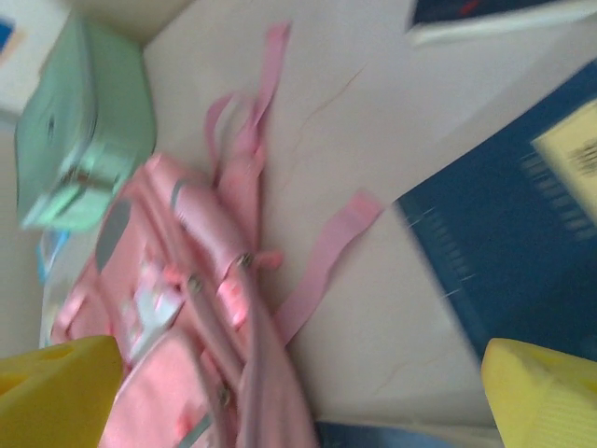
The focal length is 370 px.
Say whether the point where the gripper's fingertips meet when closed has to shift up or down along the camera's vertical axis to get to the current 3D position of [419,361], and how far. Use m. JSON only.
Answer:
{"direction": "down", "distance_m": 0.054}

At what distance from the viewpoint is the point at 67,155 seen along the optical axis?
44.5 cm

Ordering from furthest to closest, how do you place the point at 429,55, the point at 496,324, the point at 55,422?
the point at 429,55 → the point at 496,324 → the point at 55,422

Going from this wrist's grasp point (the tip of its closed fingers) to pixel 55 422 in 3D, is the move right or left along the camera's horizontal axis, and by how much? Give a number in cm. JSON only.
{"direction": "left", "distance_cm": 4.9}

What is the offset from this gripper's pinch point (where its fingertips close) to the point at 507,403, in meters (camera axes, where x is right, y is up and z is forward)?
(0.048, -0.008, -0.010)

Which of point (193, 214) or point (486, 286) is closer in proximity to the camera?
point (486, 286)

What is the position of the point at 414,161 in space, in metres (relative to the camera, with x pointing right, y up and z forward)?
(0.081, 0.042, 0.250)

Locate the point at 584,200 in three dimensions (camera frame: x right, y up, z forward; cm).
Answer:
(14.1, 1.2, 17.8)

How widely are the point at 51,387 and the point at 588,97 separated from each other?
0.781 feet

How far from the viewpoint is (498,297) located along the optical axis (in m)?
0.20

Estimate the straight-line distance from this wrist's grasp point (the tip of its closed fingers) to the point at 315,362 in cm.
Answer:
20.0

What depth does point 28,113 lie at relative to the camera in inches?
22.77

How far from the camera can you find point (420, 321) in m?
0.23

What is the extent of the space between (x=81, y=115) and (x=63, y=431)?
451 mm

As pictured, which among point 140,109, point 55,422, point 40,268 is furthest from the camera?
point 40,268

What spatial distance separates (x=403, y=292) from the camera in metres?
0.24

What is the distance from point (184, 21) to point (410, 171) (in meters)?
0.40

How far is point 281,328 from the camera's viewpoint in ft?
0.98

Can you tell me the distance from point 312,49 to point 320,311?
8.90 inches

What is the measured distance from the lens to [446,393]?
21.8cm

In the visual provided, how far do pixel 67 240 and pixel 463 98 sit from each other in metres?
0.66

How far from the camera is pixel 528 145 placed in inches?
7.74

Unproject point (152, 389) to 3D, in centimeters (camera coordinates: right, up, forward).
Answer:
(-12.8, -14.7, 32.2)

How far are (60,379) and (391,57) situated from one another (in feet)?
0.92

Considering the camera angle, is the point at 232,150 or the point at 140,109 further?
the point at 140,109

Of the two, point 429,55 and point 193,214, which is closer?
point 429,55

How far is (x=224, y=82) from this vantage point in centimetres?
40.5
